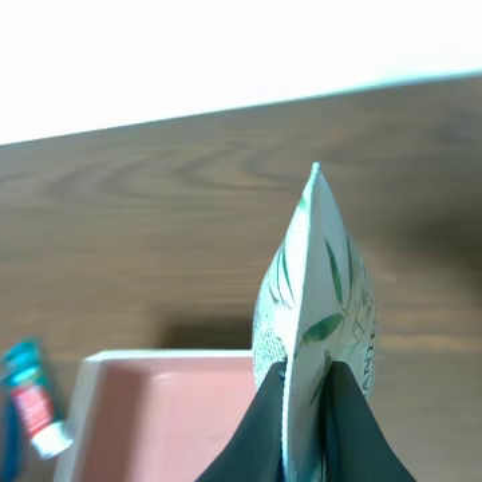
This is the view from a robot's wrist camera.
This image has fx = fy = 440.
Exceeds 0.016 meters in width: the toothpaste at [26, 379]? yes
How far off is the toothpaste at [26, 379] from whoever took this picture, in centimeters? The depth is 47.0 centimeters.
